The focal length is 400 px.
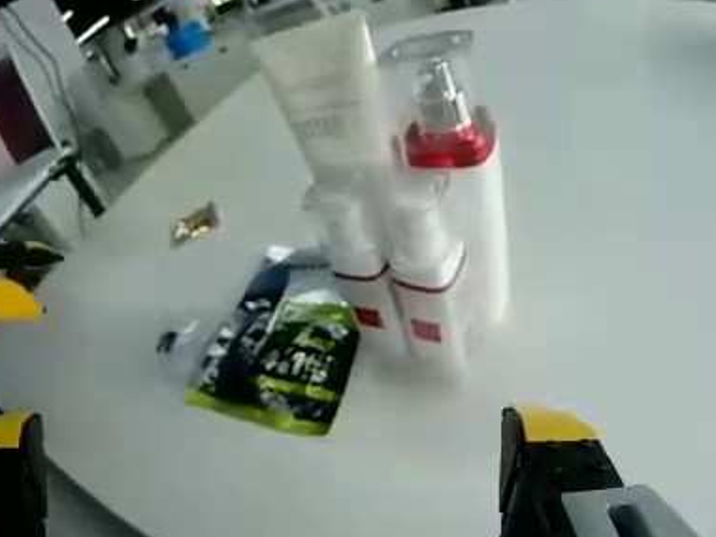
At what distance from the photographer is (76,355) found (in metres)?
0.336

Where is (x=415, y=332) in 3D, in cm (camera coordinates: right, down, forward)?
(2.9, 3.1, 19.4)

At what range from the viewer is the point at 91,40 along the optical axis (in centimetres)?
330.1

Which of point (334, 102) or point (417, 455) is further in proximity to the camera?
point (417, 455)

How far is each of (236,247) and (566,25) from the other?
2.467ft

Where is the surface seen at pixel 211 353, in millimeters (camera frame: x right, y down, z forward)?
(-110, 67, 288)

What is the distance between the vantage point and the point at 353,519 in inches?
6.94

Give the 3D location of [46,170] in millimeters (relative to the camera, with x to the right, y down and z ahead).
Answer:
(-523, -165, 513)

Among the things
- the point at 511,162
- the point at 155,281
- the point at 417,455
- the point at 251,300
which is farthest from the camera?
the point at 155,281

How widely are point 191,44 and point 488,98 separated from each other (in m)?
2.971

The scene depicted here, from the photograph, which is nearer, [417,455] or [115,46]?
[417,455]

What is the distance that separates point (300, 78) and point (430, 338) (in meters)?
0.135

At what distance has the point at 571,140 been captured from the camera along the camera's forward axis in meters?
0.348

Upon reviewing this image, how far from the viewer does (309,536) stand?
6.82 inches

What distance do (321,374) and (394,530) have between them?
0.112 meters

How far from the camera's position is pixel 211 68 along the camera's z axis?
2522mm

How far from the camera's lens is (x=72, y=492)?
21.2 centimetres

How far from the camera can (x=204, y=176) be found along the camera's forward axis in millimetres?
565

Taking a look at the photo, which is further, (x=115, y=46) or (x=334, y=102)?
(x=115, y=46)

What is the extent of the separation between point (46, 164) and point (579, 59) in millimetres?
897

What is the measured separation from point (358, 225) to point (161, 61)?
3.446 meters

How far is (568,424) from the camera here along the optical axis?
8.7 centimetres

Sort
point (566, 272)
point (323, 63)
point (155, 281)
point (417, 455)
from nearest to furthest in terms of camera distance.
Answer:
point (323, 63), point (417, 455), point (566, 272), point (155, 281)
